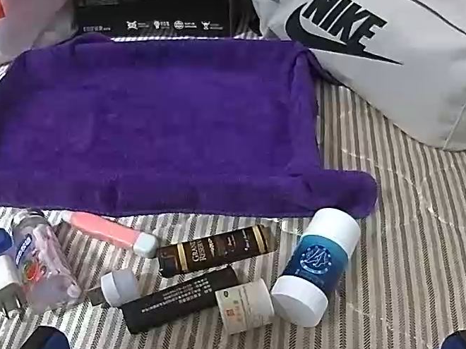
> Would moving the USB stub left or right bring it to the horizontal centre of the image?
Right
> Picture-wise, is the purple towel located at <133, 129> up or down from the grey Nike bag located at <445, 24>?
Down
> To be horizontally centred in the wrist-camera photo, does the grey Nike bag located at <445, 24> need to move right or left?
Left
> Is the small white roll narrower than a width of 0.8 in? Answer yes or no.
No
> To end up at the purple towel located at <133, 129>, should the small white roll be nudged left or right?
Left
> The small white roll is fixed. To meet it, should the purple towel located at <133, 129> go farther from the camera or closer to the camera? Reply with one of those two words.
Closer
> To bring the USB stub to the blue-and-white tube, should the robot move it toward the left or the right side of the image?
Right
> compared to the USB stub, is the purple towel located at <133, 129> closer to or farther from the camera?
Farther
